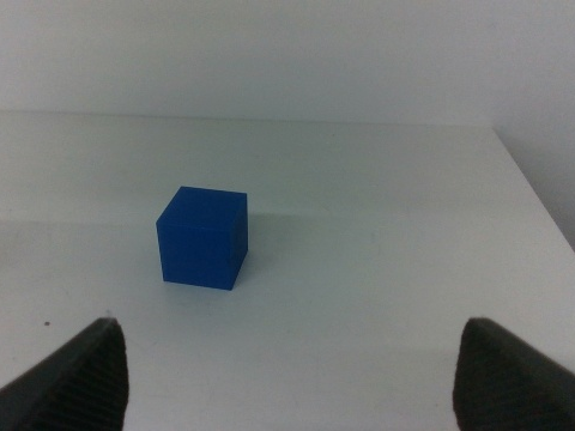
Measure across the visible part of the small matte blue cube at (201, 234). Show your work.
Real span ≈ 6.9 cm
Edge pixels: (196, 285), (207, 189)
Span in the image = sqrt((207 - 196)^2 + (285 - 189)^2) = 97 px
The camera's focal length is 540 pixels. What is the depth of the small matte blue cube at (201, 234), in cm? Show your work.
Depth = focal length * real span / span in the image = 540 * 6.9 / 97 = 38.4 cm
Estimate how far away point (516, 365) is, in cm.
9.3
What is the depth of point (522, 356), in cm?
9.6
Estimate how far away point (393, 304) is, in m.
0.380
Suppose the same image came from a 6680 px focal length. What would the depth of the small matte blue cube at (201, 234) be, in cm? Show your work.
Depth = focal length * real span / span in the image = 6680 * 6.9 / 97 = 475.2 cm
